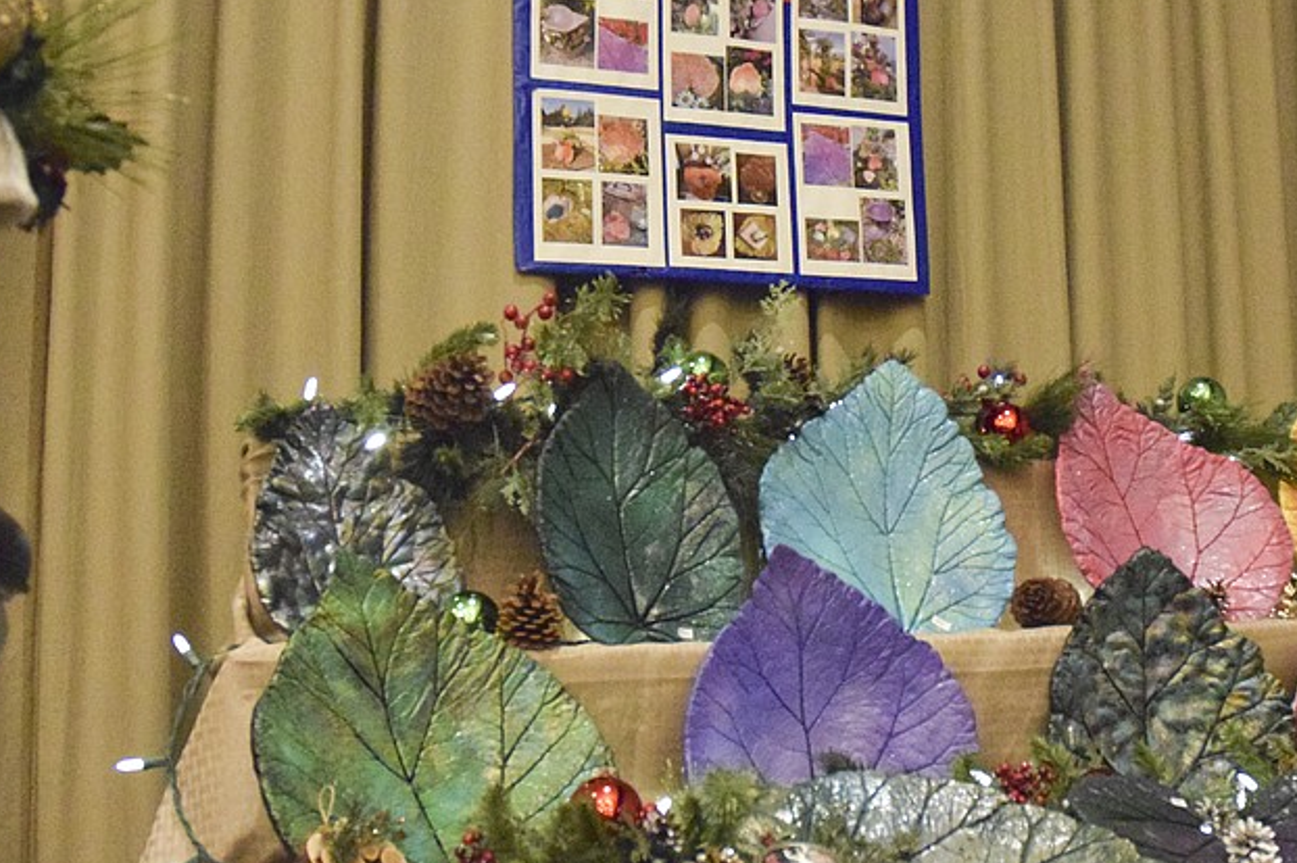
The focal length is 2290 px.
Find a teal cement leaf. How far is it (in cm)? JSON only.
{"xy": [409, 724], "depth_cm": 190.2}
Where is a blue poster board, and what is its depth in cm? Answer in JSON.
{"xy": [712, 53], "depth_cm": 318.4}
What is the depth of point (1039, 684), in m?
2.206
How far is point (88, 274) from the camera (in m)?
2.787
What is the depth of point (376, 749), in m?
1.888
